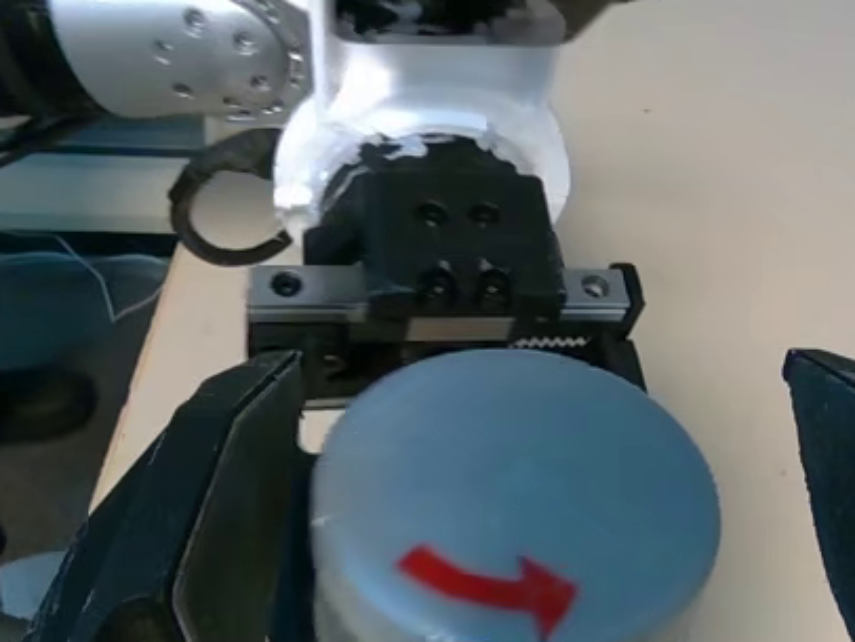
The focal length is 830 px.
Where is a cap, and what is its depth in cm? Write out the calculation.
Pixel: (514, 502)
Edges: (310, 504), (715, 561)
Apparent span = sqrt((715 - 310)^2 + (561 - 504)^2) = 409 px
Physical span ≈ 4.9 cm
Distance from the camera = focal length * physical span / apparent span = 830 * 4.9 / 409 = 9.9 cm
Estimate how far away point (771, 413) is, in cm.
32.5
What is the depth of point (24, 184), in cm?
150.9
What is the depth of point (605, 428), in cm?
11.0
